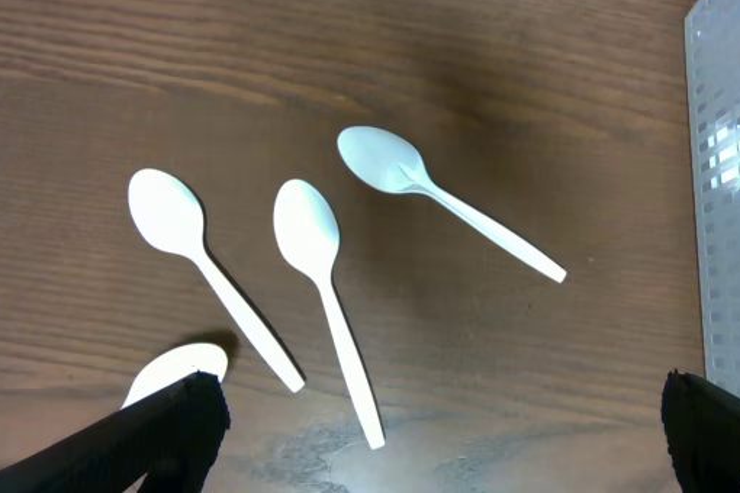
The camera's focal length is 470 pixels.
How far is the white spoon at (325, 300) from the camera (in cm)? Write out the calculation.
Real size ≈ 16.2 cm
Edges: (291, 179), (365, 437)
Size in pixels = √((365 - 291)² + (437 - 179)²) = 268 px
Distance = focal length · real size / size in pixels = 470 · 16.2 / 268 = 28.4 cm
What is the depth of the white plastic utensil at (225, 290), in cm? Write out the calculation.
Real size ≈ 16.8 cm
Edges: (136, 172), (299, 389)
Size in pixels = √((299 - 136)² + (389 - 172)²) = 271 px
Distance = focal length · real size / size in pixels = 470 · 16.8 / 271 = 29.1 cm
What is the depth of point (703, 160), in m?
0.297
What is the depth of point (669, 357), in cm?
29.1
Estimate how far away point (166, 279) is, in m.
0.281
